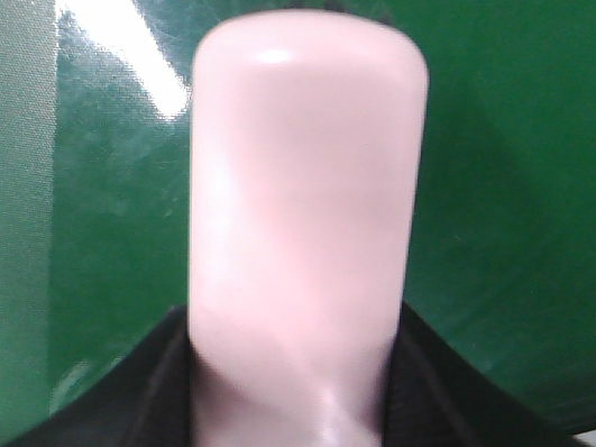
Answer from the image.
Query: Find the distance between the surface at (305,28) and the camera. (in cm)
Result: Roughly 9.0 cm
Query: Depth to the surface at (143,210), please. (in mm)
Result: Roughly 250 mm
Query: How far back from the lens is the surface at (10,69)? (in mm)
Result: Roughly 238 mm
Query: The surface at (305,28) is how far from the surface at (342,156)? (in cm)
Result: Roughly 2.2 cm
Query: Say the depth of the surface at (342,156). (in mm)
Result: Roughly 93 mm
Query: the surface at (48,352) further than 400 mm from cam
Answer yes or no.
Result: No
